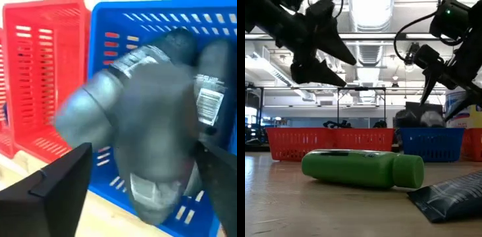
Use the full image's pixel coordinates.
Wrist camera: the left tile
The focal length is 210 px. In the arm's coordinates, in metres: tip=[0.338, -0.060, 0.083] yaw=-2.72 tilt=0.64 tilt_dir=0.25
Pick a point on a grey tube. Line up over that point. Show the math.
Grey tube: at (140, 125)
Going straight down, the gripper lands at: (149, 154)
Offset right in the picture ≈ 0.001 m
Offset up in the picture ≈ 0.018 m
Picture right, in the arm's axes = (cos(yaw), sin(yaw)) = (cos(-2.72), sin(-2.72)) = (-0.912, -0.409)
Picture up, in the arm's axes = (-sin(yaw), cos(yaw)) = (0.409, -0.912)
Move = offset right * picture right + offset up * picture up = 0.001 * (-0.912, -0.409) + 0.018 * (0.409, -0.912) = (0.006, -0.017) m
Target = tip + move = (0.338, -0.060) + (0.006, -0.017) = (0.344, -0.077) m
Distance to move = sqrt(0.006^2 + (-0.017)^2) = 0.018 m
Lined up already (within 0.02 m)? 0.018 < 0.02, so yes
